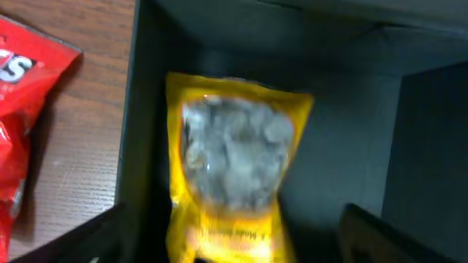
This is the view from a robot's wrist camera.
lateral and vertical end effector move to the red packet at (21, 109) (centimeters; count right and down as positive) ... (-14, -2)
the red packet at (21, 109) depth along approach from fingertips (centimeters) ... 8
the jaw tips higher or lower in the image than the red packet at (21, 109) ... lower
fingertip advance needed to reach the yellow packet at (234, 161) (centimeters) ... 6
